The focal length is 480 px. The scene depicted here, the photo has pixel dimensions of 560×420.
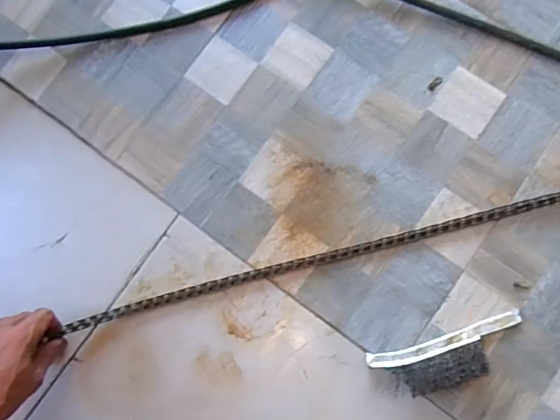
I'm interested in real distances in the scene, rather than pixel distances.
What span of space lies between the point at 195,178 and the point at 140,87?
0.13 meters

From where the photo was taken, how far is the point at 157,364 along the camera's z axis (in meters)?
0.54

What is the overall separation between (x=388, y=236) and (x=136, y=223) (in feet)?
0.95

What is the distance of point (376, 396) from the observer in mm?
505

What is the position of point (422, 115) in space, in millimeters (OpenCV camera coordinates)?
(164, -109, 543)

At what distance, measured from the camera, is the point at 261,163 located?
0.56 metres

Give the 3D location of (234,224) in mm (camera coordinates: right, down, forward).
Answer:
(-52, 16, 552)

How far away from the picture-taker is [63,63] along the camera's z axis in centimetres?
60.0

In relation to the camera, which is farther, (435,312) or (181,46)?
(181,46)

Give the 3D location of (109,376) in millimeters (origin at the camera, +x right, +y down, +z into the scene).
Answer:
(-188, 184, 543)

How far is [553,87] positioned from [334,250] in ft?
1.03

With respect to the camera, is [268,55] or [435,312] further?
[268,55]

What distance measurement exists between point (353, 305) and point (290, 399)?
0.400ft

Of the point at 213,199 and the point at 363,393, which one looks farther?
the point at 213,199

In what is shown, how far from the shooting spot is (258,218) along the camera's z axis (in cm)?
55.0

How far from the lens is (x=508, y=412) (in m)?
0.49

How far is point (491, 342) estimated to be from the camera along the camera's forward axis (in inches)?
19.79

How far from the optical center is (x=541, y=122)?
530 mm

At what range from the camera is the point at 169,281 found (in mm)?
552

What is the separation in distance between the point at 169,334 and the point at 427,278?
0.958 ft

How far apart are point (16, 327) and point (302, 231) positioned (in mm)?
302
